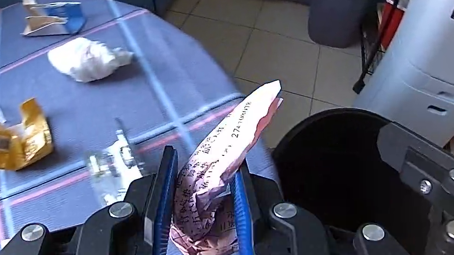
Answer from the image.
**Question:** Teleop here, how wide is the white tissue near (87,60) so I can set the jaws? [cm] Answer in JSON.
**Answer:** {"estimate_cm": 4.0}

